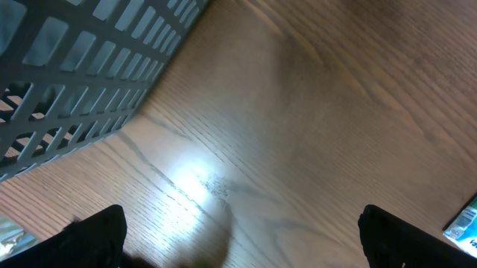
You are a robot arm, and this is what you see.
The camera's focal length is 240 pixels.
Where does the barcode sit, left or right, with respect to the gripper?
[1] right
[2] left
1
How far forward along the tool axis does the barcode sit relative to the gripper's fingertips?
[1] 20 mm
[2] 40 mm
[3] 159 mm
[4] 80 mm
3
